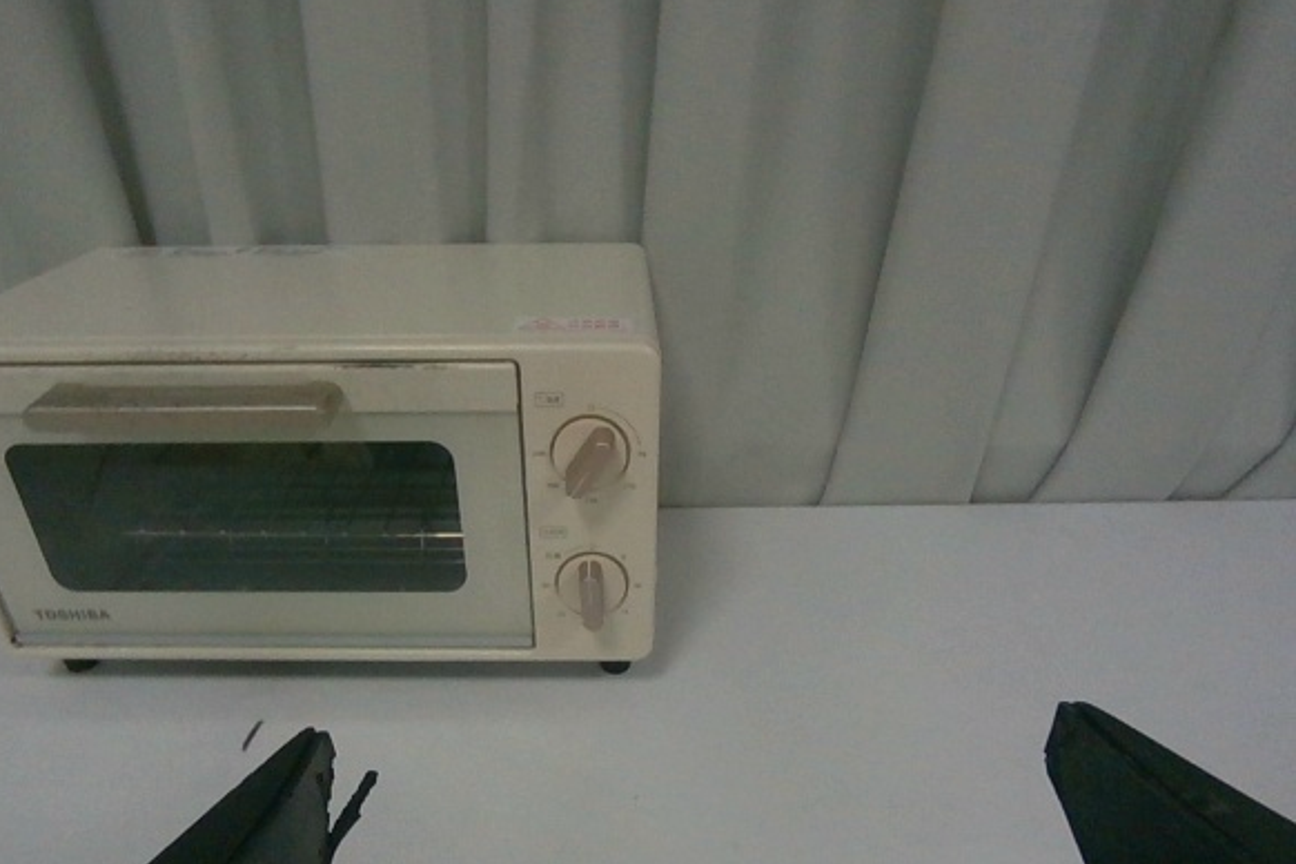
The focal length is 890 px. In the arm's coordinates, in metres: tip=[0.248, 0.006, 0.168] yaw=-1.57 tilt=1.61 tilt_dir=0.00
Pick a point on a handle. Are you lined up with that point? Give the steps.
Handle: pixel (72, 408)
Going straight down, the gripper lands: below the picture
Gap right in the picture ≈ -0.218 m
Gap up in the picture ≈ 0.265 m
Picture right, in the arm's axes = (cos(yaw), sin(yaw)) = (cos(-1.57), sin(-1.57)) = (0.001, -1.000)
Picture up, in the arm's axes = (-sin(yaw), cos(yaw)) = (1.000, 0.001)
Move = gap right · picture right + gap up · picture up = -0.218 · (0.001, -1.000) + 0.265 · (1.000, 0.001) = (0.265, 0.218) m
New position = tip + move = (0.248, 0.006) + (0.265, 0.218) = (0.513, 0.224) m
Length of the move = √(0.265² + 0.218²) = 0.343 m
Lined up (within 0.02 m)? 0.343 ≥ 0.02, so no
